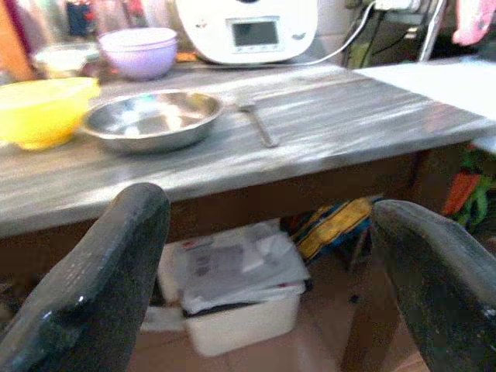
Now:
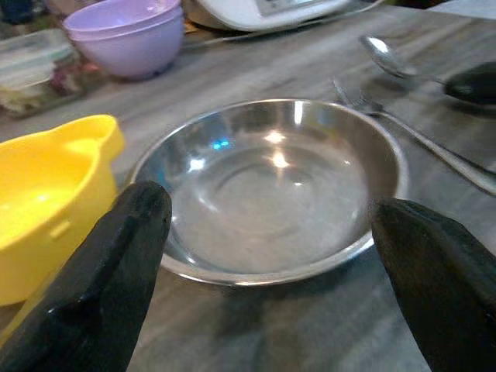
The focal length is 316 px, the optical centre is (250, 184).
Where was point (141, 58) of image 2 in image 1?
[142, 66]
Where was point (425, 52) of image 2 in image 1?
[316, 89]
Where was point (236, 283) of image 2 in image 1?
[109, 139]
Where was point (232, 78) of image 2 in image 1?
[194, 87]
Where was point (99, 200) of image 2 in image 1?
[70, 107]
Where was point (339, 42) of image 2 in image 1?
[275, 78]
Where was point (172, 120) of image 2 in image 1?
hidden
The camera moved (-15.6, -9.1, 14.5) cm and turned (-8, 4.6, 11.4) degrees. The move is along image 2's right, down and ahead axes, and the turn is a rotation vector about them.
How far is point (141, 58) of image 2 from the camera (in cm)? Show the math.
Match in image 1: (142, 66)
Lens distortion: small
Corrected for the turn = (142, 66) rotated by (8, -4.6, -11.4) degrees = (77, 37)
Parallax in x = 77 - 141 = -64 px
Pixels from centre = 77 - 250 = -173 px
Depth = (focal length * move right - pixels from centre * move ahead) / parallax = (316 * (-15.6) - (-173) * 14.5) / (-64) = (-4929.6 - (-2508.5)) / (-64) = -2421.1 / (-64) = 37.8 cm
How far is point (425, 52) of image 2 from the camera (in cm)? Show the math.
Match in image 1: (316, 89)
Lens distortion: small
Corrected for the turn = (316, 89) rotated by (8, -4.6, -11.4) degrees = (268, 31)
Parallax in x = 268 - 425 = -157 px
Pixels from centre = 268 - 250 = 18 px
Depth = (focal length * move right - pixels from centre * move ahead) / parallax = (316 * (-15.6) - 18 * 14.5) / (-157) = (-4929.6 - 261) / (-157) = -5190.6 / (-157) = 33.1 cm
